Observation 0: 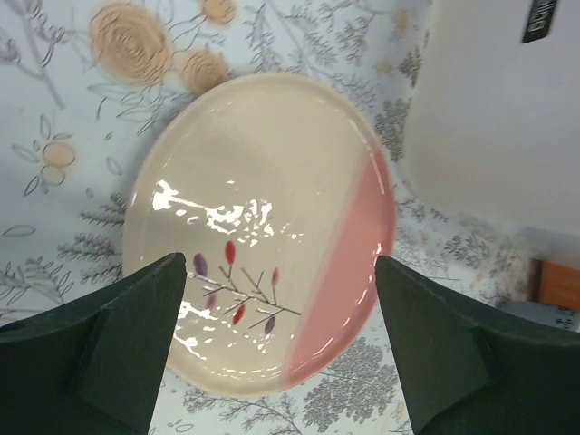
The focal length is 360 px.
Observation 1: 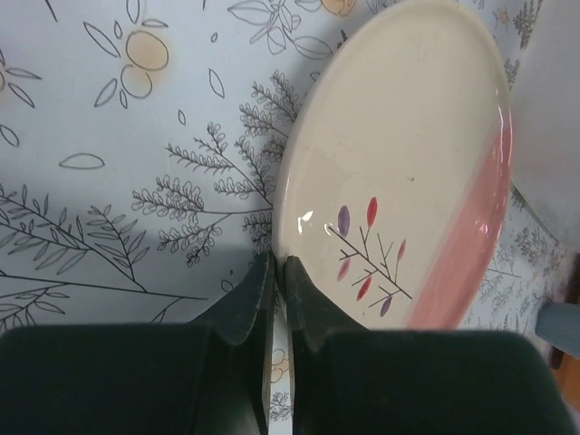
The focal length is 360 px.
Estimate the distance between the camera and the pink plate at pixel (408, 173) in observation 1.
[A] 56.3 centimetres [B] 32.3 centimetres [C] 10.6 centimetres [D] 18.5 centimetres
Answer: D
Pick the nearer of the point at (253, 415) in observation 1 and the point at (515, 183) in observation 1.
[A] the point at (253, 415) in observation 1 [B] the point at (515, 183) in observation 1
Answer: A
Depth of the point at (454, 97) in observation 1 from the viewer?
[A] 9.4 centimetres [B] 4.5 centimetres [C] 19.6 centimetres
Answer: C
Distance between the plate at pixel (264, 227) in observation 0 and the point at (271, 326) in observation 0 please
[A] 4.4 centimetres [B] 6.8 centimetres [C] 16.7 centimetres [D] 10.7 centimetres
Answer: B
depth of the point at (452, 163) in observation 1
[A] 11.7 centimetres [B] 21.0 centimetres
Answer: B
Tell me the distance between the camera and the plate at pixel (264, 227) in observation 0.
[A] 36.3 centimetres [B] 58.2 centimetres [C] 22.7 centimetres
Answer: C
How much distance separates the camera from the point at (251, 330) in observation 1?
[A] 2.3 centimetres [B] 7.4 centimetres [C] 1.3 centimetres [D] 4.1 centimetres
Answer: B
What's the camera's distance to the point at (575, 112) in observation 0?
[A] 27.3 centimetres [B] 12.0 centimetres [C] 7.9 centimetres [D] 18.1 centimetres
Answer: D
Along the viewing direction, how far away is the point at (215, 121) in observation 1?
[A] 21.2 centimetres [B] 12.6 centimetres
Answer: B
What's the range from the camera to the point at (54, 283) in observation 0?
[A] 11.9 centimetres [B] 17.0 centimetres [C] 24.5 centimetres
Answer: B
